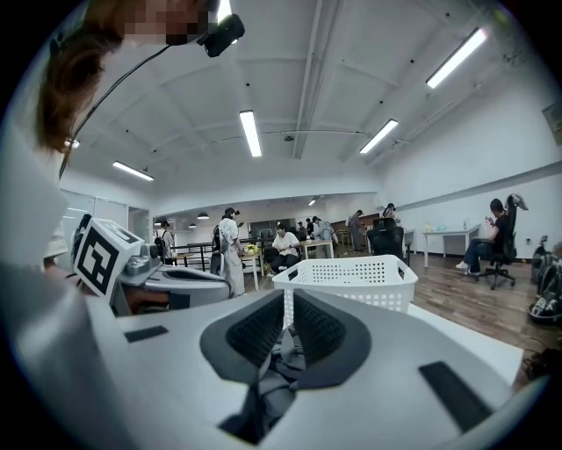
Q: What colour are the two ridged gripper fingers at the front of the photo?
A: The two ridged gripper fingers are black.
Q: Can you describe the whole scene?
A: A wide fisheye view shows a large room with white walls and strip lights on the ceiling, seen from just behind a gripper. A plastic basket with holes in its sides stands just beyond the gripper, and another device with a black-and-white square marker is on the left. Several people are standing or sitting around tables further back.
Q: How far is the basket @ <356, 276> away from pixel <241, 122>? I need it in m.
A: Approximately 3.54 m
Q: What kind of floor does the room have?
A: The room has a brown floor that looks like wooden planks.
